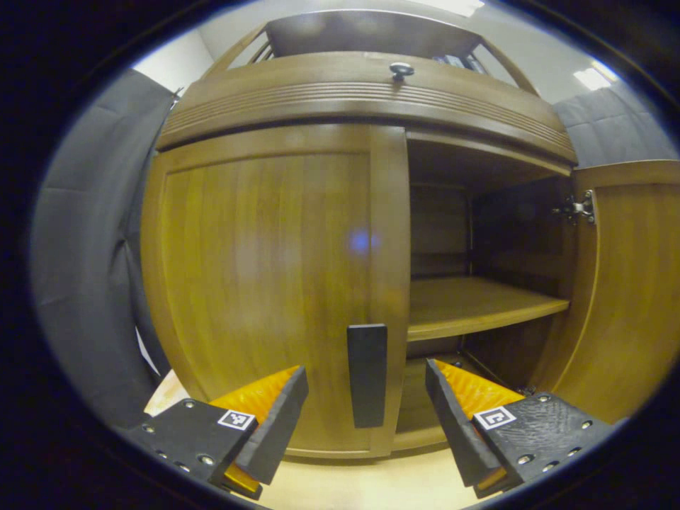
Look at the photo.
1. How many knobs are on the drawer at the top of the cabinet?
One knob
2. Looking at this photo, is the shelf seen at (x=472, y=304) or the dark vertical handle seen at (x=367, y=375) farther from where the picture was taken?
The shelf.
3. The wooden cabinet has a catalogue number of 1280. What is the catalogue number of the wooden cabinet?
The wooden cabinet's catalogue number is 1280.
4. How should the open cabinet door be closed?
Swing it gently on its hinges until it shuts, keeping the gripper clear of the gap.
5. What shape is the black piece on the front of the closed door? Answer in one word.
Rectangular
